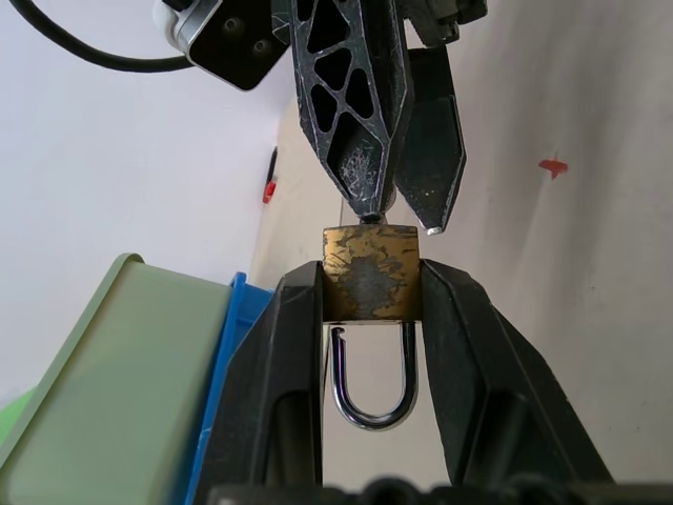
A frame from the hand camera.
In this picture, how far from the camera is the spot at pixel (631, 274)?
13.6 cm
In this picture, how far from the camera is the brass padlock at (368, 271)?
9.3 cm
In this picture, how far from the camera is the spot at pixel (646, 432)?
11.9 cm
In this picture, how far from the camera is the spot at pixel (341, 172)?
10.0 cm
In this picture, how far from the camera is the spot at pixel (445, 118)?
13.2 cm
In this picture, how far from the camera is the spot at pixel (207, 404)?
40.7 cm
